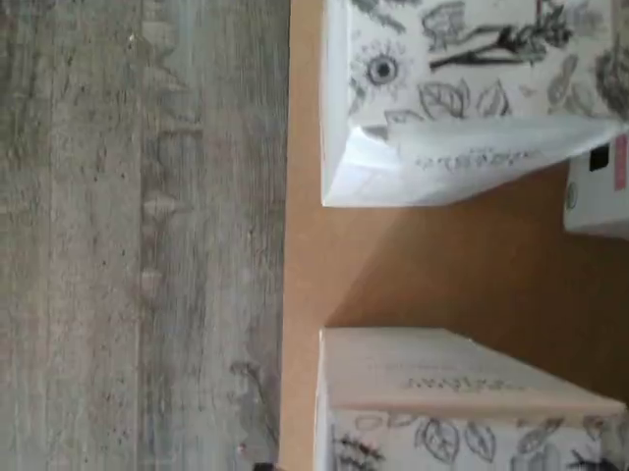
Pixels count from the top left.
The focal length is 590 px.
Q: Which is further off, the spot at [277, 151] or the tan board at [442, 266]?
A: My answer is the spot at [277, 151].
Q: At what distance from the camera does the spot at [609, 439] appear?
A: Maybe 4.8in.
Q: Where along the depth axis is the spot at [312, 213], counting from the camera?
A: Somewhere near 12.2in.
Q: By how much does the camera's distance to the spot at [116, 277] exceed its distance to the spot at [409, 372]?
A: Around 8.2in deeper.
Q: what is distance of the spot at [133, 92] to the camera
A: Maybe 14.7in.
